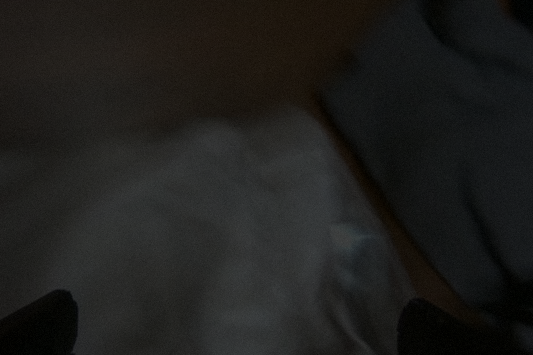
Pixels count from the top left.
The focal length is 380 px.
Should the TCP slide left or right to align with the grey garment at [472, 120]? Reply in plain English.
Measured against the claw, the grey garment at [472, 120] lies right.
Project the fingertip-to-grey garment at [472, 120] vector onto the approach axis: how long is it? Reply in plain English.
The approach depth from the fingertips to the grey garment at [472, 120] is about 28.4cm.
